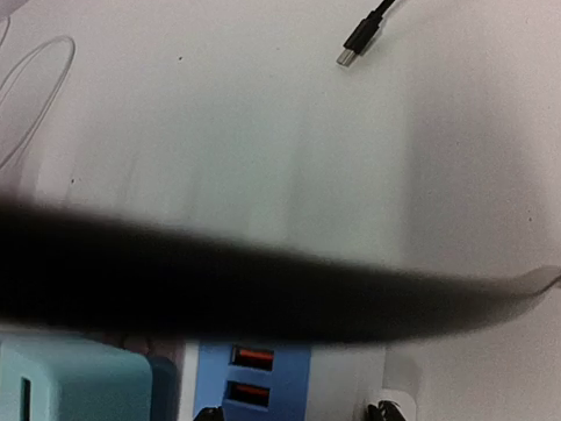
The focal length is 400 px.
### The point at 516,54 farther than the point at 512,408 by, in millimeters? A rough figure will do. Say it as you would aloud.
thirty-two millimetres

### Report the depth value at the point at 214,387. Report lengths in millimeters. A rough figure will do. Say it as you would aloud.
one hundred millimetres

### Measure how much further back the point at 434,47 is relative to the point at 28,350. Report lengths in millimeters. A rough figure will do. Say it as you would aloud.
sixty-two millimetres

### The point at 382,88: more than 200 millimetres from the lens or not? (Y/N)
N

